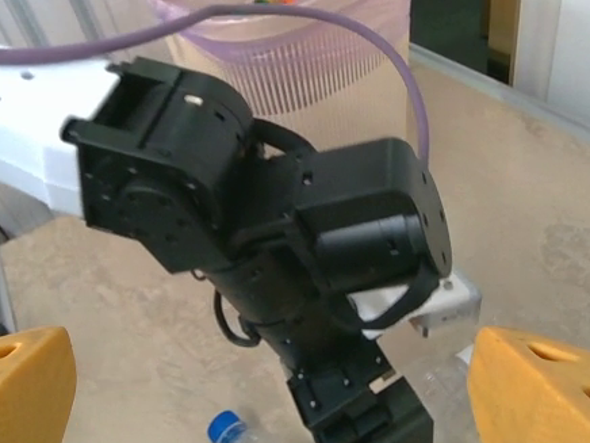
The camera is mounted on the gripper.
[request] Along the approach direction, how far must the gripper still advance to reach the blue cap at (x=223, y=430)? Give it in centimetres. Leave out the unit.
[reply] 22.9
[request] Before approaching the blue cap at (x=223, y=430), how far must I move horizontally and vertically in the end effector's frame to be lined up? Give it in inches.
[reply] 1.6 to the left, 13.2 down
